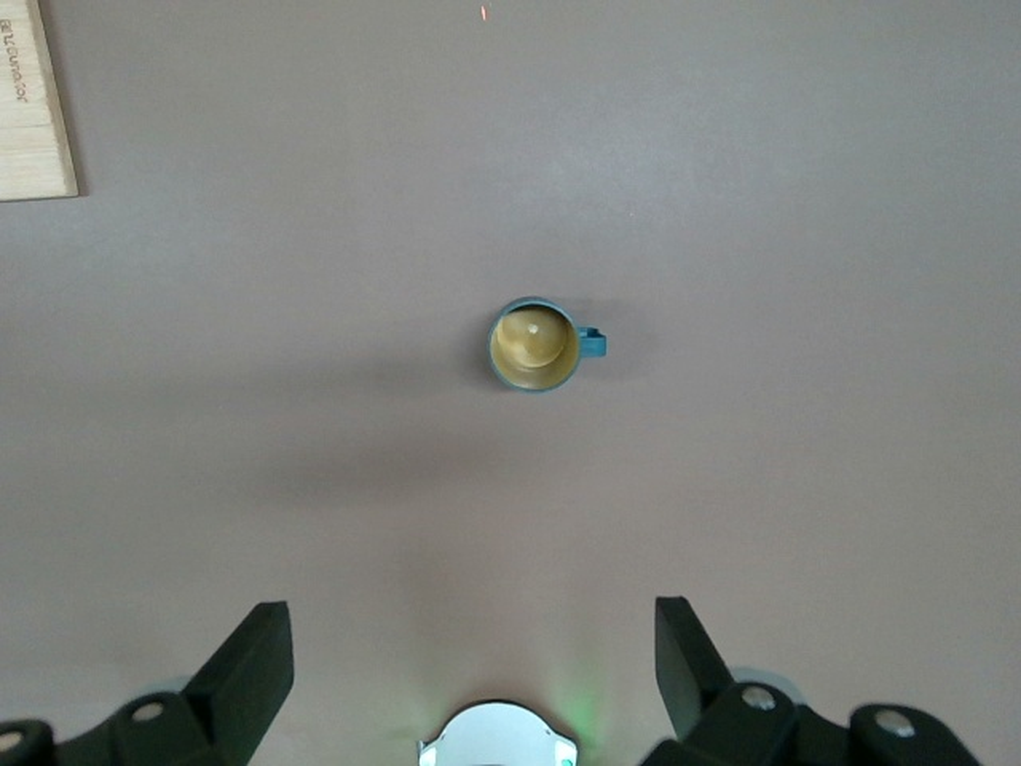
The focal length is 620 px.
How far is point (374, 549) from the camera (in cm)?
69.1
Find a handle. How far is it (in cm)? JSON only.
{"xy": [594, 342], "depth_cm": 60.4}
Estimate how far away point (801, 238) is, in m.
0.602
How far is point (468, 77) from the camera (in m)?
0.578
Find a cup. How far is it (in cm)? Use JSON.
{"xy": [536, 343], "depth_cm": 62.9}
